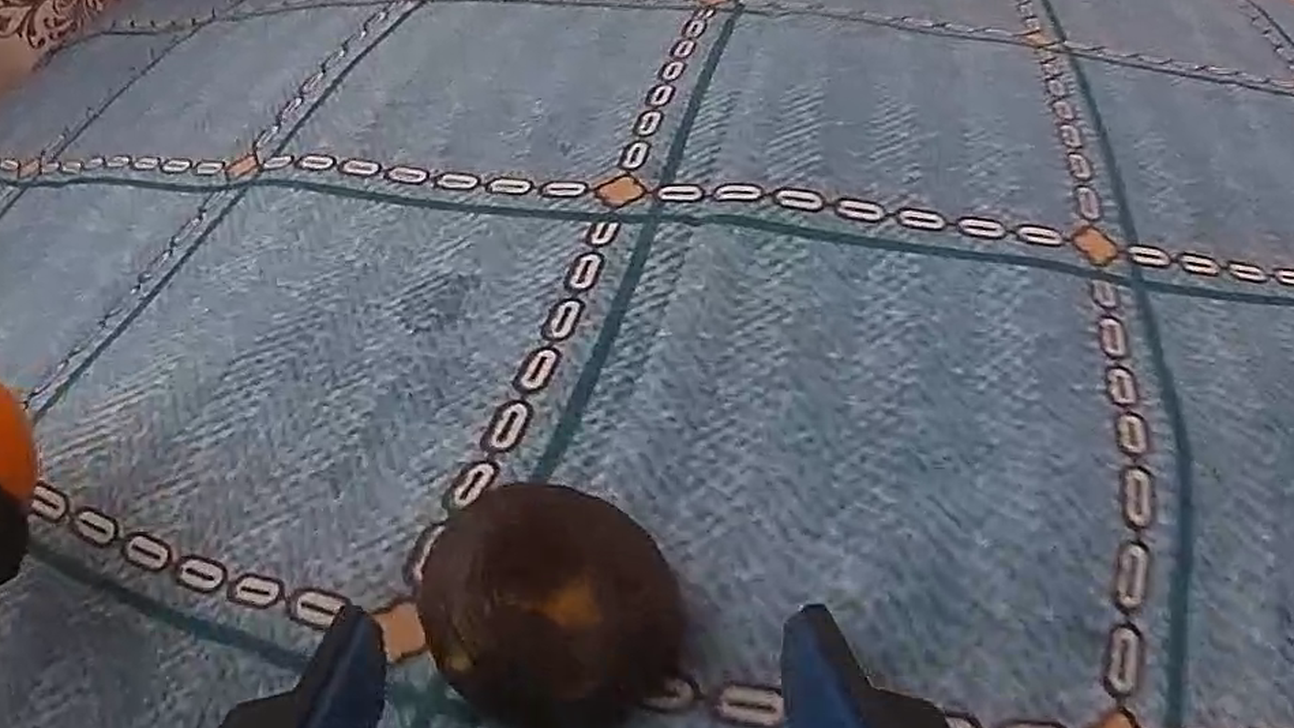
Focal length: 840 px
the dark fruit located at x=551, y=605 width (real)	1.6 inches.
the dark fruit located at x=551, y=605 z-depth	4.7 inches.
